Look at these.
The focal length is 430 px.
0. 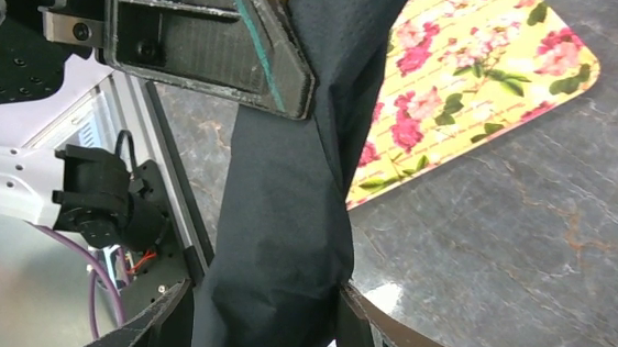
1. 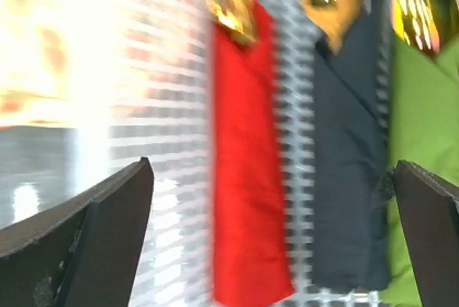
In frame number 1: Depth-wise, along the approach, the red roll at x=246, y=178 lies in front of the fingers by 0.06 metres.
